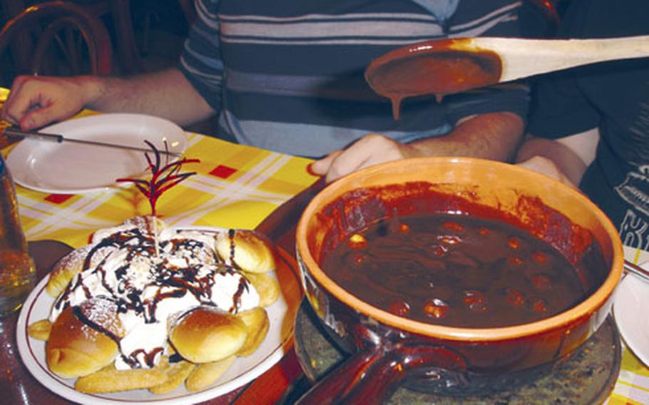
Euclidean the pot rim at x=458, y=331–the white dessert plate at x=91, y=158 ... 63.9 centimetres.
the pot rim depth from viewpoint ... 55.0 centimetres.
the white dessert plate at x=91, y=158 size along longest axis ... 20.4 centimetres.
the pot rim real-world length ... 19.5 centimetres.
